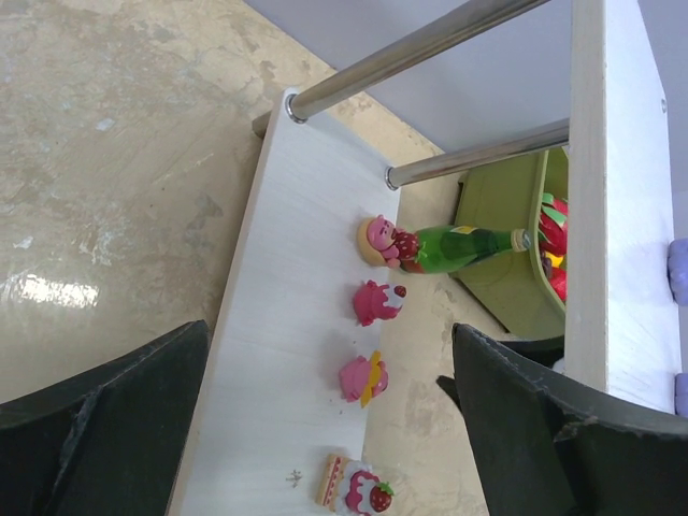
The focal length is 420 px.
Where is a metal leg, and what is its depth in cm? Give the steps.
Location: (467, 26)
Opposite edges: (409, 34), (422, 61)
Apparent span = √((422 - 409)² + (61 - 34)²) = 30 px
Real span ≈ 2.3 cm
Depth = focal length × real span / apparent span = 420 × 2.3 / 30 = 32.2 cm
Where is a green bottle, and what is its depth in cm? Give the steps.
Location: (447, 247)
Opposite edges: (464, 226), (466, 265)
Apparent span = √((466 - 464)² + (265 - 226)²) = 39 px
Real span ≈ 5.4 cm
Depth = focal length × real span / apparent span = 420 × 5.4 / 39 = 58.2 cm
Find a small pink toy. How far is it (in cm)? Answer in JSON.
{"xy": [376, 301], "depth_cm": 44.0}
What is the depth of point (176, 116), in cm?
40.5
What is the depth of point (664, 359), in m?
0.253
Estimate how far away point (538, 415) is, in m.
0.082
